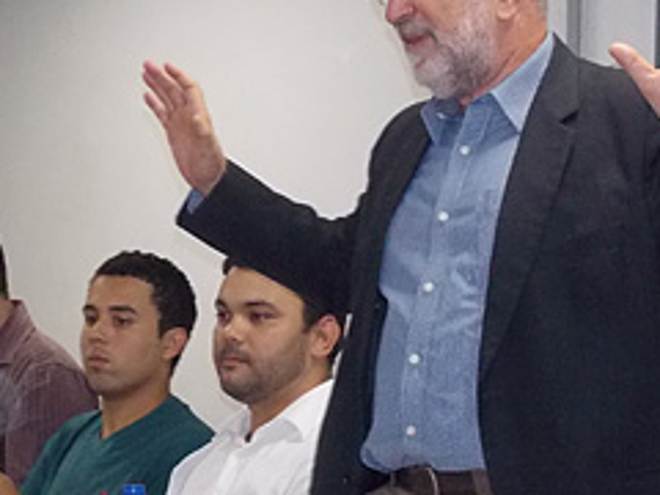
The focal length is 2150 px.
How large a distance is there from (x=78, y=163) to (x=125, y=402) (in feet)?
6.71

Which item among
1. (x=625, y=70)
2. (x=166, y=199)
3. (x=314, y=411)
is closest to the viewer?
(x=625, y=70)

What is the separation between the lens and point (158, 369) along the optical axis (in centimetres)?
417

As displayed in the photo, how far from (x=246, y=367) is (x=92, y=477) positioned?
568 mm

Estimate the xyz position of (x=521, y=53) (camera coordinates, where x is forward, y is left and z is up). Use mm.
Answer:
(2407, -213, 216)

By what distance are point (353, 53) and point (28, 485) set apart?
4.36ft

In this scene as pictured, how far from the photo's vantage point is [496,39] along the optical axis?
2.39m

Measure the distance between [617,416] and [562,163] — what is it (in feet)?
0.88

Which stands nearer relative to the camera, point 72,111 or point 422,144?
point 422,144

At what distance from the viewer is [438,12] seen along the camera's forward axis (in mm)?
2373

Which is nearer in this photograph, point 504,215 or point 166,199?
point 504,215

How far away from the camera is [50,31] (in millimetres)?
6226

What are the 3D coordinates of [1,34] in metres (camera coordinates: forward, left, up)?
(6.46, 0.99, 0.64)

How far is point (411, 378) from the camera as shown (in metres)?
2.29

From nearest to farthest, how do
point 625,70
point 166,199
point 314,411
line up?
point 625,70, point 314,411, point 166,199

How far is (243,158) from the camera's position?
547 centimetres

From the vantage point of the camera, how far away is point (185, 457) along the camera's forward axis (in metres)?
3.94

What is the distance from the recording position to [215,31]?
5593mm

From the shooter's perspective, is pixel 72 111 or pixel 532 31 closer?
pixel 532 31

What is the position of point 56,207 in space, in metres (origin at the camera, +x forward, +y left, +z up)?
(6.19, 0.79, 0.12)

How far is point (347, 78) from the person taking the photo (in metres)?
5.04

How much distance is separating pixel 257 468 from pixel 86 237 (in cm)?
262

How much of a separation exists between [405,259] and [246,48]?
3.16 m
